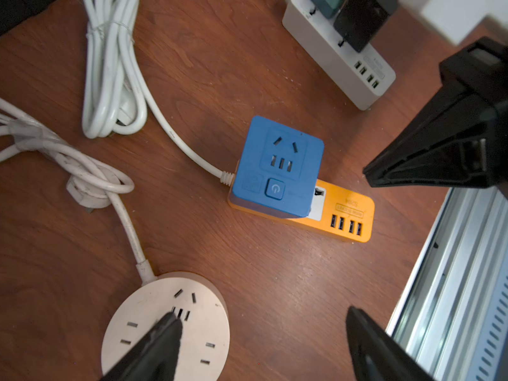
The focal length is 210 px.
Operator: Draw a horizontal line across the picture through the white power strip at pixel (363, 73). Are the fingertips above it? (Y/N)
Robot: N.
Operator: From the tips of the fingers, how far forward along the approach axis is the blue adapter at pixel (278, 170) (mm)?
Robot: Something like 86 millimeters.
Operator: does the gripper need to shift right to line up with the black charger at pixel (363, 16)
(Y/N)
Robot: Y.
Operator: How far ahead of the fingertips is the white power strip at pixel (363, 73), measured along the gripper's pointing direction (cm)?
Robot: The white power strip at pixel (363, 73): 24.0 centimeters.
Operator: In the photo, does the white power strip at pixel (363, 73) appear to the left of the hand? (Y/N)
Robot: N.
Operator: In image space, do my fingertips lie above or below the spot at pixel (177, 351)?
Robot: The fingertips appear above the spot at pixel (177, 351) in the frame.
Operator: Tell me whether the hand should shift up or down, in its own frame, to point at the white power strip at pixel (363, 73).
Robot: Shift up.
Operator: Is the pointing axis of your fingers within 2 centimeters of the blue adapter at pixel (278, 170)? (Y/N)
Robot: N.
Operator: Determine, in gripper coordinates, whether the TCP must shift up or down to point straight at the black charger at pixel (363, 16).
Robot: Go up.
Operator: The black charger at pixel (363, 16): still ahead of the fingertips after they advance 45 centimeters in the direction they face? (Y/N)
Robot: N.
